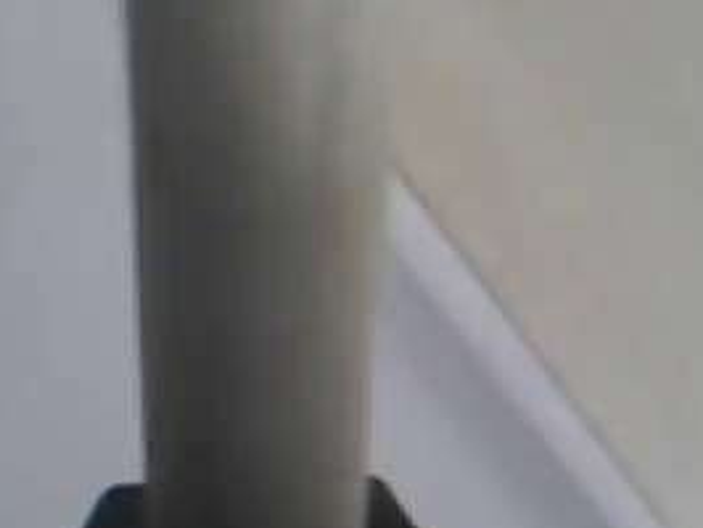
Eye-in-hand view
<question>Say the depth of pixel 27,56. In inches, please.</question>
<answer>7.6 inches</answer>
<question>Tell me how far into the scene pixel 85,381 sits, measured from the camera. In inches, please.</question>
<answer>8.1 inches</answer>
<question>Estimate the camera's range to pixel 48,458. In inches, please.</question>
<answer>8.2 inches</answer>
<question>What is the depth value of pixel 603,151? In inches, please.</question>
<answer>8.3 inches</answer>
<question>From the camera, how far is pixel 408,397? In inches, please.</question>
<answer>8.4 inches</answer>
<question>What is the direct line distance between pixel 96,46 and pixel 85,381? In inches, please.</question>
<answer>2.1 inches</answer>
